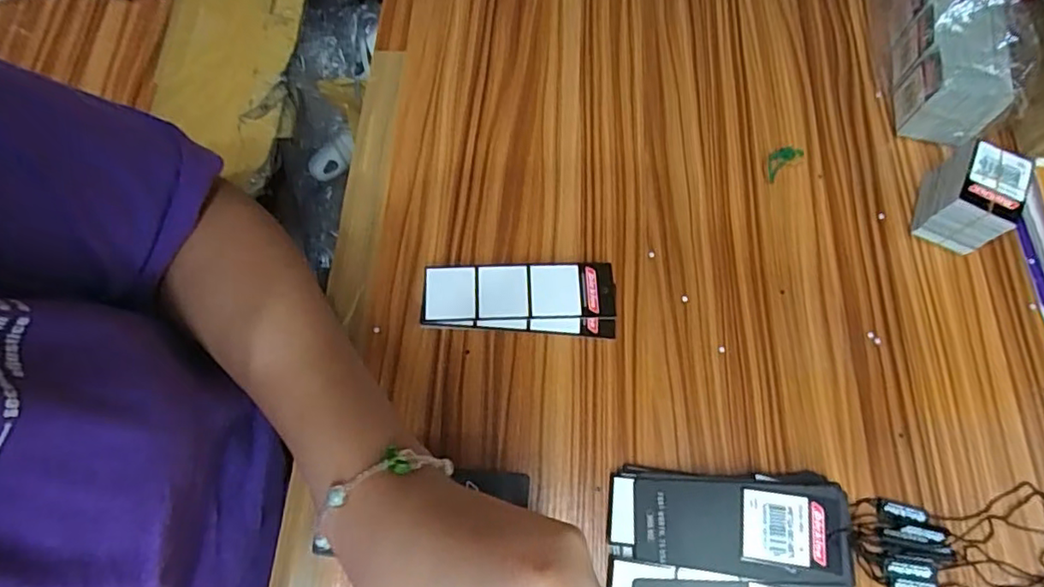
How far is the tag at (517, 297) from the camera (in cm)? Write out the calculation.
Edge pixels: (422, 295), (614, 290)
Real span ≈ 12.1 cm
Span in the image = √((614 − 422)² + (295 − 290)²) = 192 px
Focal length ≈ 590 px
Distance = focal length × real span ÷ span in the image = 590 × 12.1 ÷ 192 = 37.2 cm
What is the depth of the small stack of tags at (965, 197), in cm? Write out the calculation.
Edge pixels: (992, 144), (950, 251)
Real span ≈ 7.6 cm
Span in the image = √((992 − 950)² + (251 − 144)²) = 115 px
Distance = focal length × real span ÷ span in the image = 590 × 7.6 ÷ 115 = 39.0 cm
